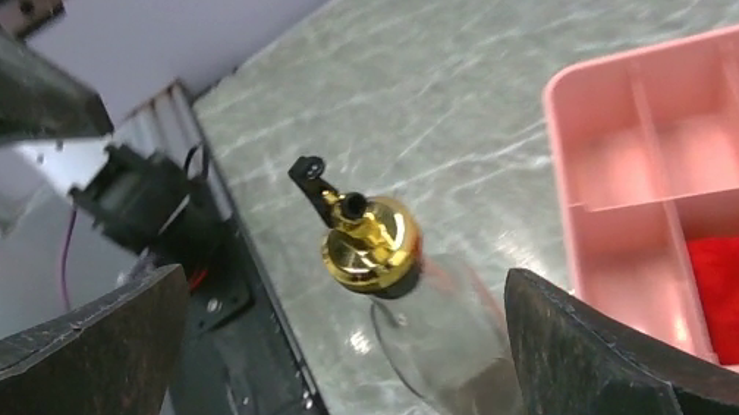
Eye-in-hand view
Determine if the end effector, advanced 0.01 m along its pointing direction, would still be short of the bottle at pixel <447, 336>. Return a boolean.
Answer:
True
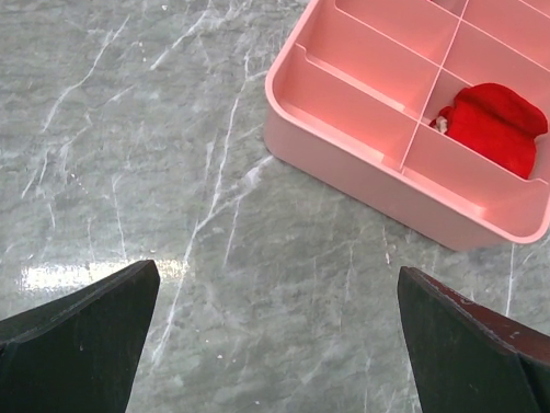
Determine if the end effector, advanced 0.11 m along its pointing direction, would still be short of the pink tray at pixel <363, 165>. Return a boolean.
Answer:
True
